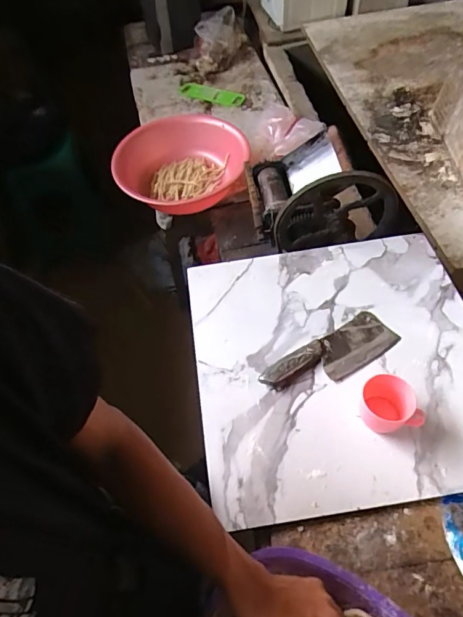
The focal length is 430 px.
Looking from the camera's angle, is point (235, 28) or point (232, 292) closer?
point (232, 292)

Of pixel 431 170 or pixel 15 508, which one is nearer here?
pixel 15 508

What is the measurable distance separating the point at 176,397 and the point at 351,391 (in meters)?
1.334

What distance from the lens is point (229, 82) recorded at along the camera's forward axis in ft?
6.021

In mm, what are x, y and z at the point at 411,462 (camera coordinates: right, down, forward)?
(261, 223, 630)

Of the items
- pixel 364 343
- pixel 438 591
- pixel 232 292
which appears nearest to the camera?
pixel 438 591

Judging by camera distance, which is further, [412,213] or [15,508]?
[412,213]

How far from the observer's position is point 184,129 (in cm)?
141.2

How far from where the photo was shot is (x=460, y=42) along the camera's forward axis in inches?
67.49

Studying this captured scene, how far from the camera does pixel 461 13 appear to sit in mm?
1748

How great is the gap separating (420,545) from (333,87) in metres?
1.557

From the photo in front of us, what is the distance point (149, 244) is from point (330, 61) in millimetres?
1021

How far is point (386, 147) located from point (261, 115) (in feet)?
1.443

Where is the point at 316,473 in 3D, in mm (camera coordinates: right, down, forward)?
(122, 237, 623)

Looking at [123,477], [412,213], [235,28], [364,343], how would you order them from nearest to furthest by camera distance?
[123,477] → [364,343] → [412,213] → [235,28]

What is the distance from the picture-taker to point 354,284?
0.825m

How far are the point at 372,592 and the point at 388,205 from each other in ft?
2.286

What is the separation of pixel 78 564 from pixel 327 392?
1.497ft

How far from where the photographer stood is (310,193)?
880 millimetres

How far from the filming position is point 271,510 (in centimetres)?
60.5

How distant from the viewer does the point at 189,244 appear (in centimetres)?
184.0

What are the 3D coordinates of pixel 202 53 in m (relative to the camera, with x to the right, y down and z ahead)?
(-0.117, -1.040, 1.774)

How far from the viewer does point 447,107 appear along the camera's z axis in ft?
4.574
